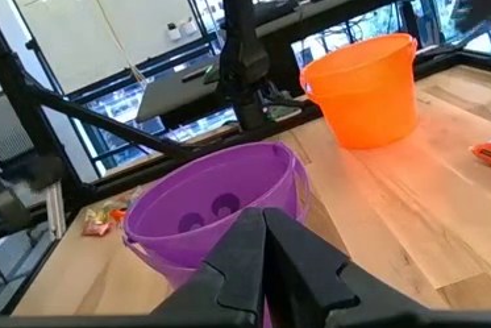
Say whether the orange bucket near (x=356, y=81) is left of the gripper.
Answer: no
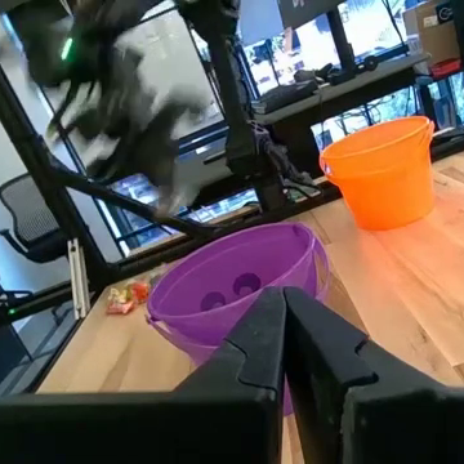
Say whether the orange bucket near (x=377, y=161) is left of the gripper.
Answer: no
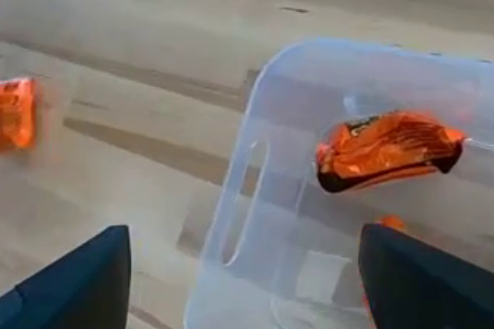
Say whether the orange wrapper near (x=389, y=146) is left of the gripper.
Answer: no
